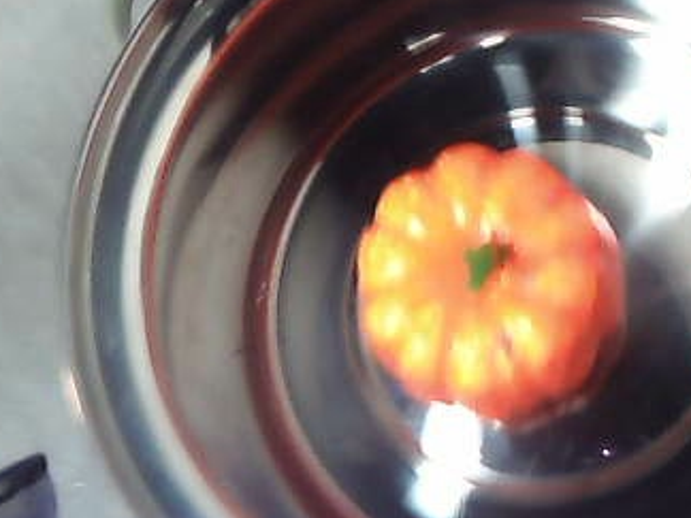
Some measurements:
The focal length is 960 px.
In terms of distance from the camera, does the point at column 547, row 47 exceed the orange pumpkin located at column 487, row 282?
Yep.
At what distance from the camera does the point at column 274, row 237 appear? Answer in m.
0.322 m from the camera.
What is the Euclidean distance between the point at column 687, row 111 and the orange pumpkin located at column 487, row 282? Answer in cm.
Just about 10.3 cm.
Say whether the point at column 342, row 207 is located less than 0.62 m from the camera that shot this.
Yep.
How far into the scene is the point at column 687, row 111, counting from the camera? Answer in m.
0.310 m.
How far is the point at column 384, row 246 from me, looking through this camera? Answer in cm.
Estimated at 27.5 cm.
